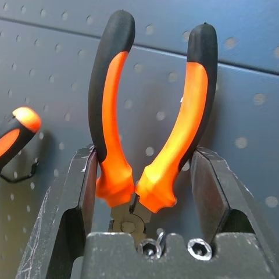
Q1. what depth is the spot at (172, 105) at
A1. I'd say 15.1 centimeters.

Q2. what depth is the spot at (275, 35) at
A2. I'd say 12.6 centimeters.

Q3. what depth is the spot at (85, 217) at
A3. I'd say 9.6 centimeters.

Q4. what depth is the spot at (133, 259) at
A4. I'd say 6.5 centimeters.

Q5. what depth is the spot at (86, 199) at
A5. I'd say 10.1 centimeters.

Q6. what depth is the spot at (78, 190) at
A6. I'd say 9.6 centimeters.

